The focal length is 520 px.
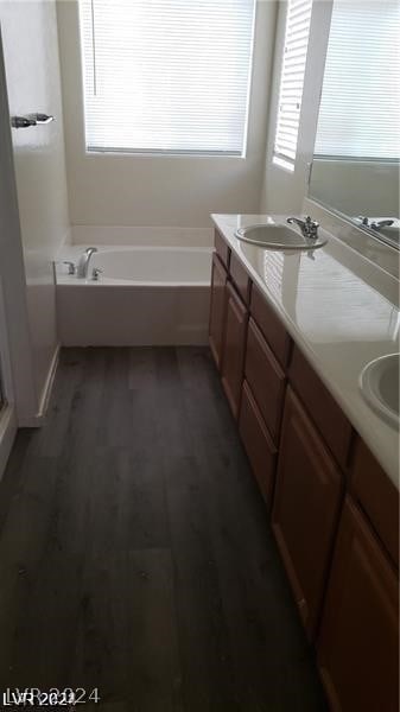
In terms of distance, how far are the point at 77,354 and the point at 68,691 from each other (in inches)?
78.5

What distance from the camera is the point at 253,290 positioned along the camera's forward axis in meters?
1.96

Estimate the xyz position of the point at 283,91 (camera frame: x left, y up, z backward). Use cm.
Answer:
(-52, 166, -326)

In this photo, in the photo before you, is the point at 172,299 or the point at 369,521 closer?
the point at 369,521

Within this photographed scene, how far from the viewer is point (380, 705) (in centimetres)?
97

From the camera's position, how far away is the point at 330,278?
1.91m

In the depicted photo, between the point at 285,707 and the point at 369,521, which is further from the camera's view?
the point at 285,707

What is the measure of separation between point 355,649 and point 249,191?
10.9 ft

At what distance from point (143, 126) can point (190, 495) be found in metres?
2.68

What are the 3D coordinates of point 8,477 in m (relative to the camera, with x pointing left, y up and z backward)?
(0.75, -0.48, -2.05)

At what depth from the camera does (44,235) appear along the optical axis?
269cm

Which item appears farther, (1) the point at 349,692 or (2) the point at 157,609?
(2) the point at 157,609

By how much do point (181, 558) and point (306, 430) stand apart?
2.27 ft

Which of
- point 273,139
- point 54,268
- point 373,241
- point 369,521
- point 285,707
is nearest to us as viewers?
point 369,521

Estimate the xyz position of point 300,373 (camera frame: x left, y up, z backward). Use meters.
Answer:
(-0.28, -0.05, -1.43)

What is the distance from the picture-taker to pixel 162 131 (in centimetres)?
363

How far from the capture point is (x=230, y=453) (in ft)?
7.43

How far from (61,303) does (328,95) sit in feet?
5.83

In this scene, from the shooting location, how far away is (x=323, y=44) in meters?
2.52

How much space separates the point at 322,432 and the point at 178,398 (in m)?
1.46

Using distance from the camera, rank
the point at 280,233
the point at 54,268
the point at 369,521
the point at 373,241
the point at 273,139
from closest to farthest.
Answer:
the point at 369,521, the point at 373,241, the point at 280,233, the point at 54,268, the point at 273,139

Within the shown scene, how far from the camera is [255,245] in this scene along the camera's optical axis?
224cm

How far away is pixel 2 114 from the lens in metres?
1.88
